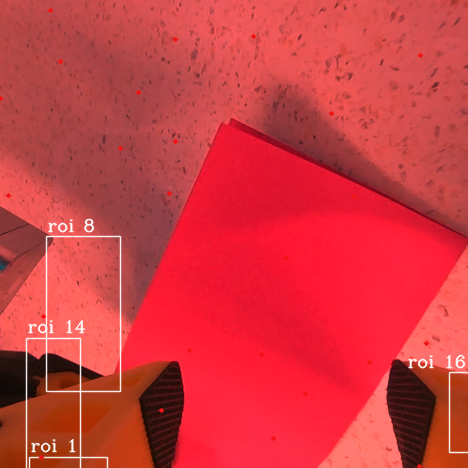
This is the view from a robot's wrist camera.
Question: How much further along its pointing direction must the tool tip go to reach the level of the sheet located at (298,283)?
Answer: 2.0 inches

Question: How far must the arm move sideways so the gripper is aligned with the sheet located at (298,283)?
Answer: 0.2 inches right

